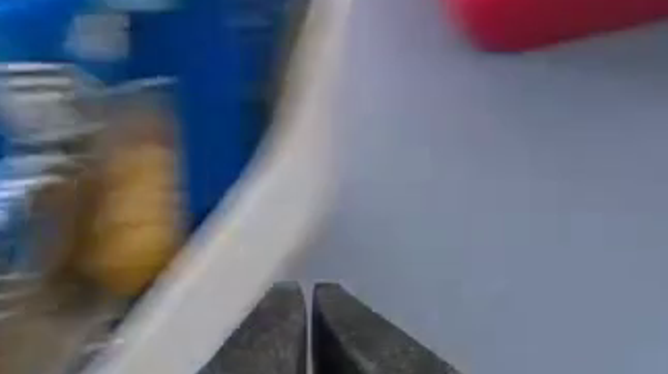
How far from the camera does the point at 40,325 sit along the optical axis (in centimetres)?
10.8

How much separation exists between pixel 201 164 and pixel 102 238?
0.026 m

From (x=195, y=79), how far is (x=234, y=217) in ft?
0.113

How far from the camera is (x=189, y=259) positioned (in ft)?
0.440

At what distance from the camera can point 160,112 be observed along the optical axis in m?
0.117

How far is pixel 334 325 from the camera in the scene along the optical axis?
0.290ft

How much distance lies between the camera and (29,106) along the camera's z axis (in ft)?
0.303

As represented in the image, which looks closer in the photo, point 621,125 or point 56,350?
point 56,350

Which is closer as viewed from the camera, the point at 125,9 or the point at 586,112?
the point at 125,9

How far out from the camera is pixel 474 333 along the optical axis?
0.185 m

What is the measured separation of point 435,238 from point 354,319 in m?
0.115

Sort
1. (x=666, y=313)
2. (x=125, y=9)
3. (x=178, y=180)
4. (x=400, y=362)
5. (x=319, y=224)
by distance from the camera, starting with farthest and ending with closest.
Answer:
(x=319, y=224) → (x=666, y=313) → (x=178, y=180) → (x=125, y=9) → (x=400, y=362)

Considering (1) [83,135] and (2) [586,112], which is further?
(2) [586,112]

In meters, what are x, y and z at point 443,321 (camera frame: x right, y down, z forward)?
(0.029, 0.037, 0.188)

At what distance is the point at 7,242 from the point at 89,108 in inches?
0.96

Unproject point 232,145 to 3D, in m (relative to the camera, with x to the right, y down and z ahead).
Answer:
(-0.021, -0.009, 0.137)

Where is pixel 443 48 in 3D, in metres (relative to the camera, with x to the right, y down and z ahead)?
(0.038, -0.049, 0.244)

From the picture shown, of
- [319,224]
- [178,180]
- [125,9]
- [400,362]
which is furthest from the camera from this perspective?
[319,224]

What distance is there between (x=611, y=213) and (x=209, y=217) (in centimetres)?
12.2

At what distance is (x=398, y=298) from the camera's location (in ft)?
0.632

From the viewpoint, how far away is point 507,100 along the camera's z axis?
229 mm

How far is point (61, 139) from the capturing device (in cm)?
9.8

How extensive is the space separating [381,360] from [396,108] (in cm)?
16.1
